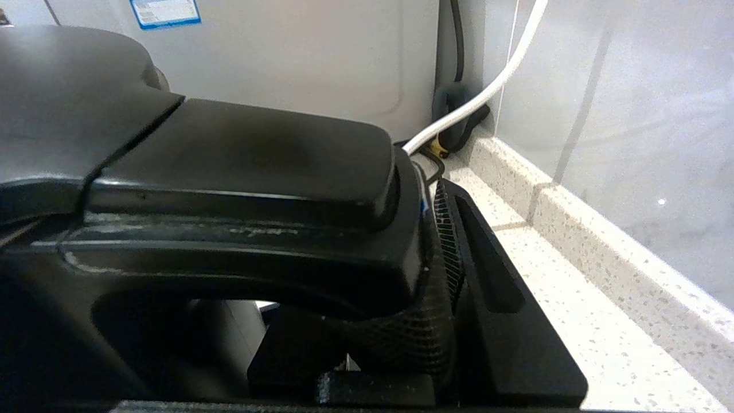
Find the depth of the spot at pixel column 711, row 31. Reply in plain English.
The spot at pixel column 711, row 31 has a depth from the camera of 0.197 m.
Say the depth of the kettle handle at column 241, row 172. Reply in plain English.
Relative to the camera, the kettle handle at column 241, row 172 sits at a depth of 0.056 m.
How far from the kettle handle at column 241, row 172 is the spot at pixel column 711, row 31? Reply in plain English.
The distance of the spot at pixel column 711, row 31 from the kettle handle at column 241, row 172 is about 0.264 m.
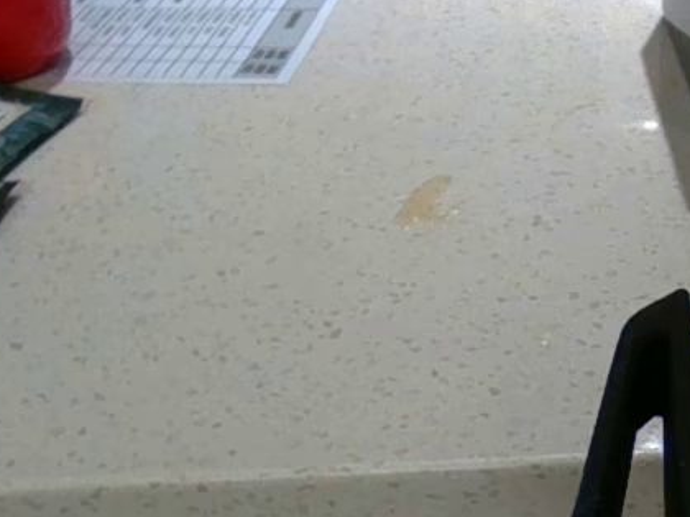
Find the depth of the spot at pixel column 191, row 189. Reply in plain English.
The spot at pixel column 191, row 189 has a depth from the camera of 0.473 m.
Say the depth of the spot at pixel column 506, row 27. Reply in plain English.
Relative to the camera, the spot at pixel column 506, row 27 sits at a depth of 0.573 m.
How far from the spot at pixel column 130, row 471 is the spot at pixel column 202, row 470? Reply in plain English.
The distance of the spot at pixel column 202, row 470 from the spot at pixel column 130, row 471 is about 0.022 m.
